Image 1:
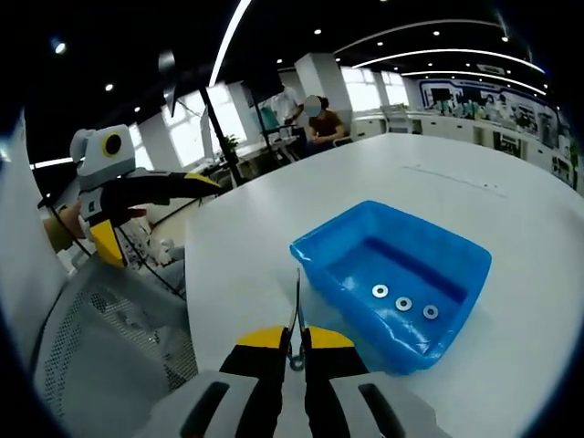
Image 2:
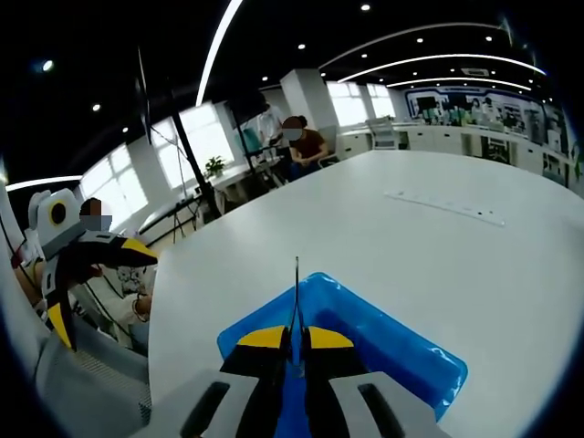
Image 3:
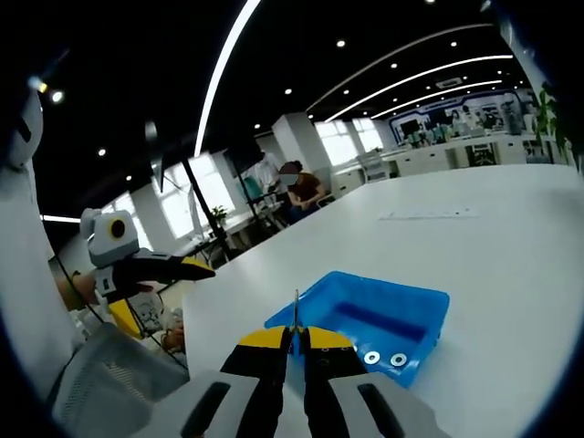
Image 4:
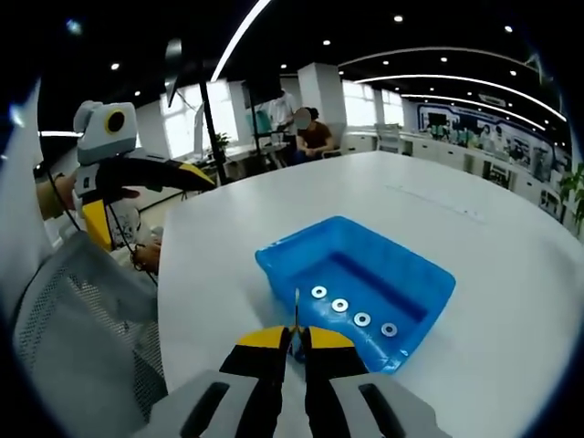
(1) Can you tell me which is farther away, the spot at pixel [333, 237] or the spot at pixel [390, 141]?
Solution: spot at pixel [390, 141]
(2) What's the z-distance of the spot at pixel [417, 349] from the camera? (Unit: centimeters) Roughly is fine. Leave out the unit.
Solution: 13
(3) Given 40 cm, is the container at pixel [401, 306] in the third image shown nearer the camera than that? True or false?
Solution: True.
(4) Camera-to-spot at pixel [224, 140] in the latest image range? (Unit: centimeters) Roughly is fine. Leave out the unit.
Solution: 272
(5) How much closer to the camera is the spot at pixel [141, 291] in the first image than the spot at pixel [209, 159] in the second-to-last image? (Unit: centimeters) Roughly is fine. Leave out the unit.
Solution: 386
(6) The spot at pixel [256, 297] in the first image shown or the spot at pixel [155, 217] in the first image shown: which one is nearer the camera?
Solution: spot at pixel [256, 297] in the first image shown
